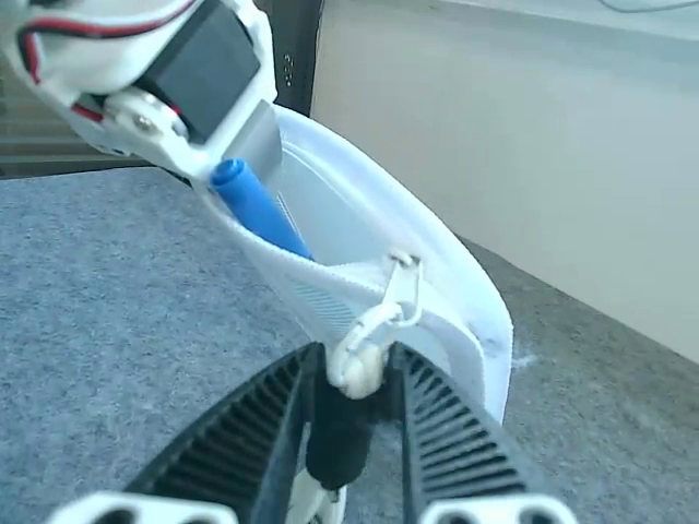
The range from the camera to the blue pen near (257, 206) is 14.5 cm.
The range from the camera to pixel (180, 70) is 12.0 cm.
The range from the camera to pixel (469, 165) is 57.7 cm.
